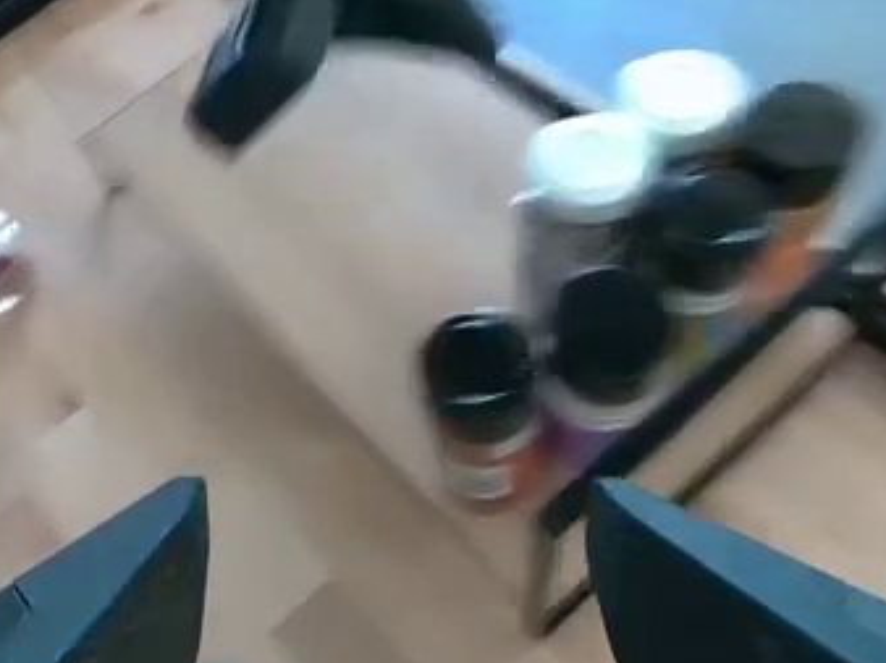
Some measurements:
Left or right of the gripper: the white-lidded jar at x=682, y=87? right
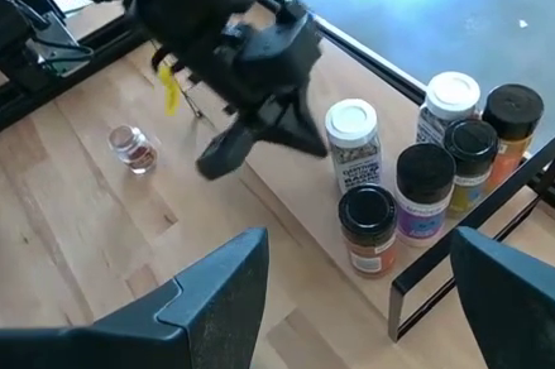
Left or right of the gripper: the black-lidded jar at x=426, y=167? right
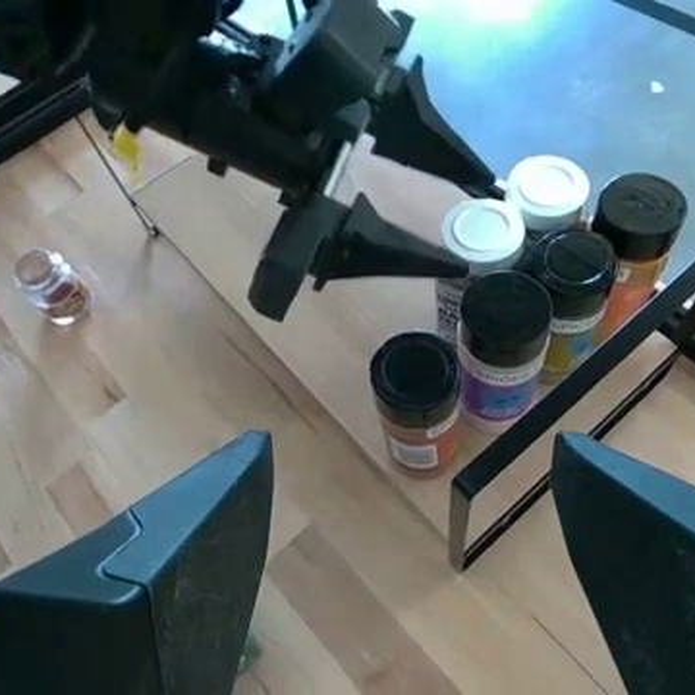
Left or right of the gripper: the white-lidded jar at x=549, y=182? right
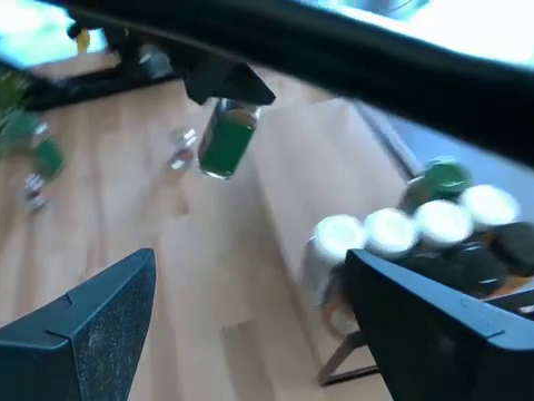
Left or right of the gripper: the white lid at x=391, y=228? right
